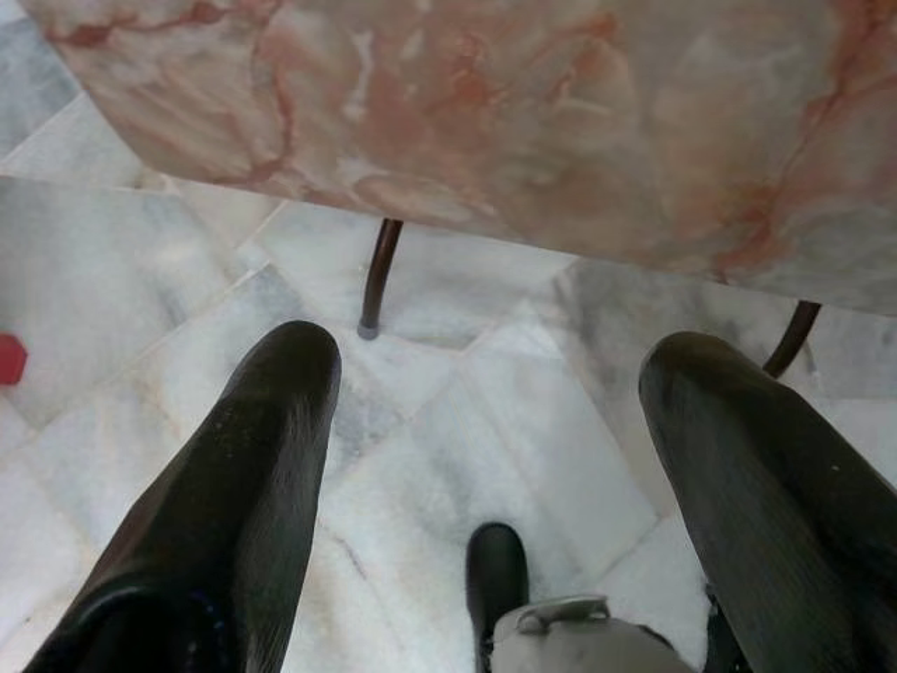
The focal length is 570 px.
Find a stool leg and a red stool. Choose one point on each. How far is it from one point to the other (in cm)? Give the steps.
Stool leg: pixel (369, 325), depth ≈ 67.2 cm
Red stool: pixel (14, 354), depth ≈ 66.6 cm
Offset in the image plane ≈ 42.4 cm
Depth offset = 67.2 - 66.6 = 0.6 cm
Total distance = √(offset in the image plane² + depth offset²) = √(42.4² + 0.6²) = 42.4 cm
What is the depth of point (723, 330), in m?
0.735
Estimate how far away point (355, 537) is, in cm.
64.6
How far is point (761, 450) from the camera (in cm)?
7.0
